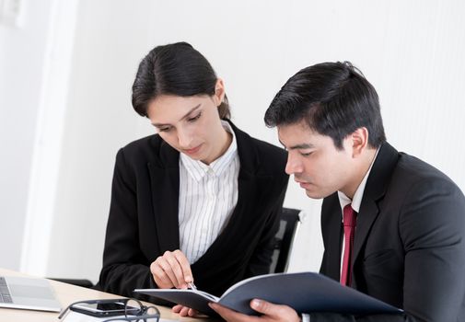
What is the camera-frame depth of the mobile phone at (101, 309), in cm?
196.7
